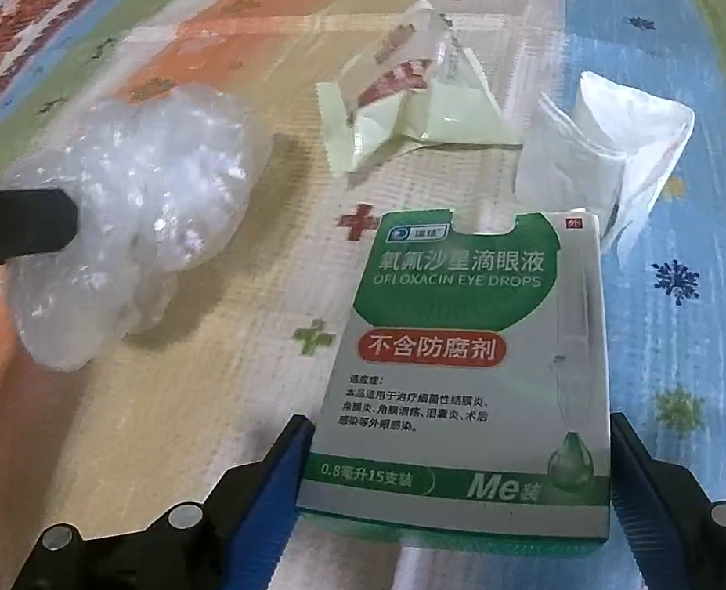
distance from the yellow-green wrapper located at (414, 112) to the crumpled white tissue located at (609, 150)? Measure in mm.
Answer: ~88 millimeters
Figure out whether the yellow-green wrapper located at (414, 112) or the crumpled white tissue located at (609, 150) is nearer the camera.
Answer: the crumpled white tissue
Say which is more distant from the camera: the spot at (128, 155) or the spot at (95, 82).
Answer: the spot at (95, 82)
